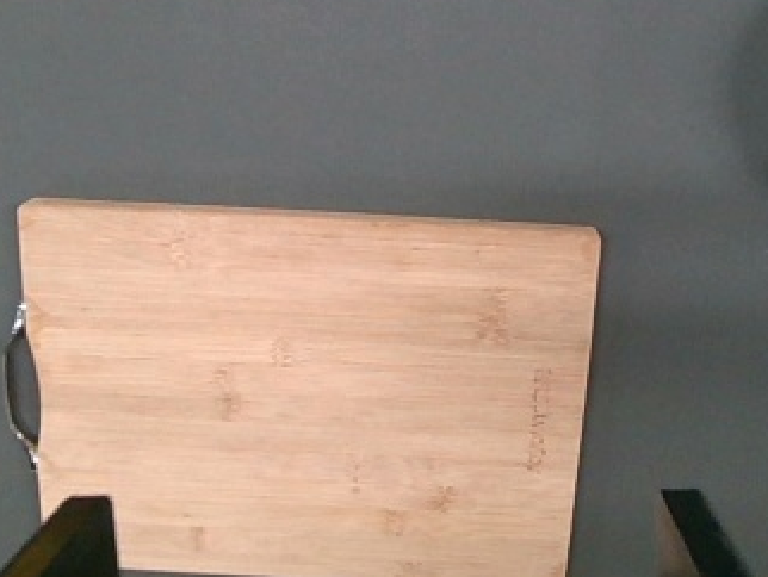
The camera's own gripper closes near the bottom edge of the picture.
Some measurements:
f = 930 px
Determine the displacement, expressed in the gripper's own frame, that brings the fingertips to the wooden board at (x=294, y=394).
left by 82 millimeters / down by 85 millimeters / forward by 378 millimeters
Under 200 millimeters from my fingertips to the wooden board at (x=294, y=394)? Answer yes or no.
no
